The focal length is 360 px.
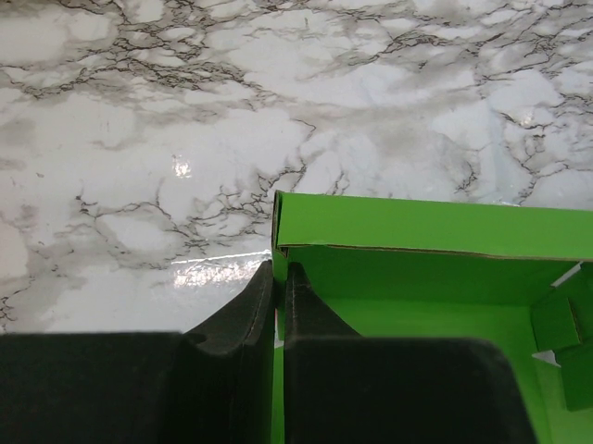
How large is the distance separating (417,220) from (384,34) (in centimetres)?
18.2

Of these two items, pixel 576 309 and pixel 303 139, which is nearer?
pixel 576 309

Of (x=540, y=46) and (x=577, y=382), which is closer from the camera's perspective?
(x=577, y=382)

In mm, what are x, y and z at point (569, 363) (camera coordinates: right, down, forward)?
(124, 63, 164)

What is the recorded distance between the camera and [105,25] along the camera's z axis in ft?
0.856

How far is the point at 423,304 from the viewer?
18.1 centimetres

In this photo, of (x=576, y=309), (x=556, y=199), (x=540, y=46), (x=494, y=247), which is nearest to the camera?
(x=494, y=247)

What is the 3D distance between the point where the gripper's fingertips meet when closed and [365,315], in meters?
0.057

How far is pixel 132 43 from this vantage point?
256 mm

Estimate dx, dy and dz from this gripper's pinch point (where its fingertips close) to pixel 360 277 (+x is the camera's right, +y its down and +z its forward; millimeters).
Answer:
(34, 5, 15)

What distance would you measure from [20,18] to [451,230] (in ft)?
1.099

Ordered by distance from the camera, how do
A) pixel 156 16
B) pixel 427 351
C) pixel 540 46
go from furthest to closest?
pixel 156 16, pixel 540 46, pixel 427 351

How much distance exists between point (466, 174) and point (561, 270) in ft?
0.280

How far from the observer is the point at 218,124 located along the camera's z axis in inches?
9.33

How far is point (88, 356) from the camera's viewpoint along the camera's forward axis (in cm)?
3.3

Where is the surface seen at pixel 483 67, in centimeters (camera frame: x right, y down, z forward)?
(12.0, -10.4, 23.4)

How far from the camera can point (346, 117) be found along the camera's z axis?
0.232 m

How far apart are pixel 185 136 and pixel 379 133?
12.5 centimetres

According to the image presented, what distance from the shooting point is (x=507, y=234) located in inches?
4.52

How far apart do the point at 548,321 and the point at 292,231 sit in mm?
138

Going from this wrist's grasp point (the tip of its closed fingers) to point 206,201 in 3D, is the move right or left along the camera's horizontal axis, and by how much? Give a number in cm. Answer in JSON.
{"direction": "left", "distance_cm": 5.1}

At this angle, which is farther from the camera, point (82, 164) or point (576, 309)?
point (82, 164)

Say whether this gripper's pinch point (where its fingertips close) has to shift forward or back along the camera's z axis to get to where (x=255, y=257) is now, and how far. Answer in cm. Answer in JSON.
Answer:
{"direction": "forward", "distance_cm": 6.7}

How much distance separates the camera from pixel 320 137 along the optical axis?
230 millimetres

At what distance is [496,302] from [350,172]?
0.107 meters

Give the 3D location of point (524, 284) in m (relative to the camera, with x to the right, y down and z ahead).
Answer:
(0.102, 0.026, 0.162)

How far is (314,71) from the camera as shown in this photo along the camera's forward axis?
0.241 metres
